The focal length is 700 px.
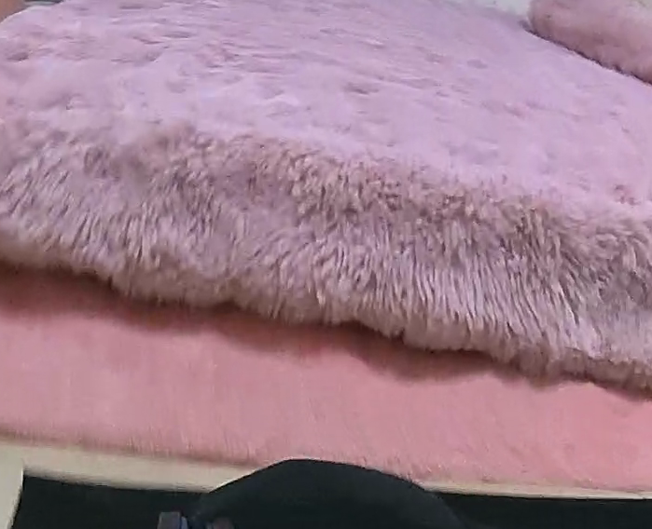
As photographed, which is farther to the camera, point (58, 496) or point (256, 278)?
point (256, 278)

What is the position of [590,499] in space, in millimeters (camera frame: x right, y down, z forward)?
(142, 115, 329)

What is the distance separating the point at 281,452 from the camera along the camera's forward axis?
33.8cm

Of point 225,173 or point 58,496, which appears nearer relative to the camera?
point 58,496

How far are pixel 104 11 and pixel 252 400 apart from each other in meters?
0.968

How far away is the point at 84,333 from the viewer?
0.349 meters

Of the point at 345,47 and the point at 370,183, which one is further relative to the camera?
the point at 345,47

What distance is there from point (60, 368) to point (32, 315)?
0.035 m

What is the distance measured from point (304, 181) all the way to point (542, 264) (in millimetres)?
143

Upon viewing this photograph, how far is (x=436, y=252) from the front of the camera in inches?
14.68

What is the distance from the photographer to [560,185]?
1.352 feet

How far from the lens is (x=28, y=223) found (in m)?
0.329

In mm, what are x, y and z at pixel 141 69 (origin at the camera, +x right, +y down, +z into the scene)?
(-164, -185, 614)

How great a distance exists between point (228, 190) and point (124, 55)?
1.367ft

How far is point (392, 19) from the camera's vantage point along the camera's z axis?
4.335 ft

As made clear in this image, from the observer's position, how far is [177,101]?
0.421 m

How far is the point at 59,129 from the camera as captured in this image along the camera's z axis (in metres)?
0.342

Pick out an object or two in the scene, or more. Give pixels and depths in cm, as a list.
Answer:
- fluffy mauve blanket [248,137]: 37.5 cm
- pink sheet [106,379]: 33.8 cm
